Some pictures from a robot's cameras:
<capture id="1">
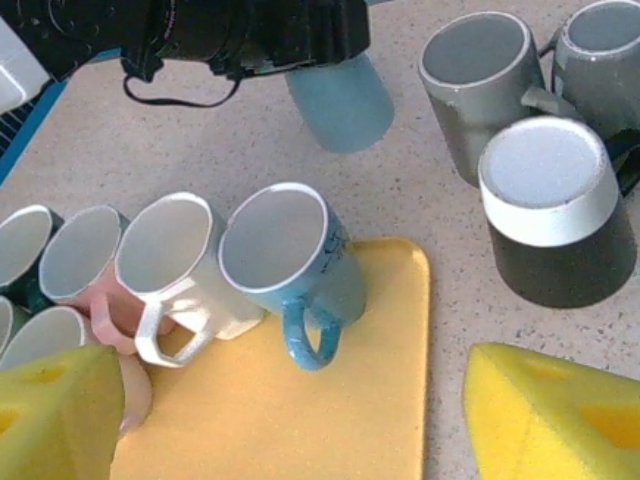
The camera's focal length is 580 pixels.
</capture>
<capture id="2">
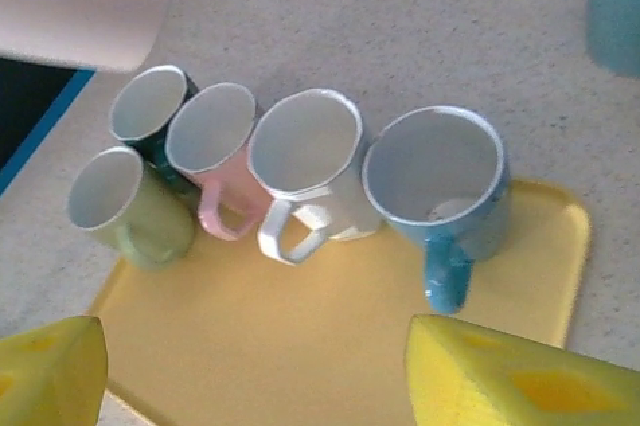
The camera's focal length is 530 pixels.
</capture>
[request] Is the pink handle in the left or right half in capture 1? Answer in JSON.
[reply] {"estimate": "left"}
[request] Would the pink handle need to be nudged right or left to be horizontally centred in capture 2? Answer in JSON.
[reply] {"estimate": "right"}
